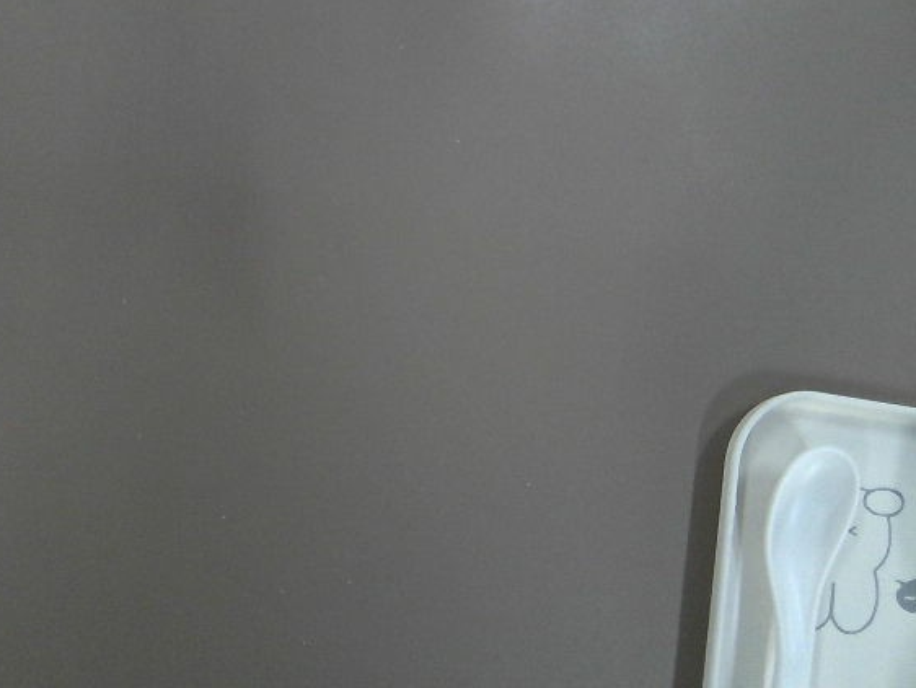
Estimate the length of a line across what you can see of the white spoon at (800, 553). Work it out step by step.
Actual size ≈ 8.3 cm
Edges: (776, 649), (828, 447)
Size in the image = √((828 − 776)² + (649 − 447)²) = 209 px
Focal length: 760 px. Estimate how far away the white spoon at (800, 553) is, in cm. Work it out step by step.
Depth = focal length × actual size / size in the image = 760 × 8.3 / 209 = 30.2 cm
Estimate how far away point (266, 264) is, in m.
0.302
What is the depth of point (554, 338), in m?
0.316
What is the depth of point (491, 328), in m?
0.313
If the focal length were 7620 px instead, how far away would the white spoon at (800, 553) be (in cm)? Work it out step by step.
Depth = focal length × actual size / size in the image = 7620 × 8.3 / 209 = 302.6 cm
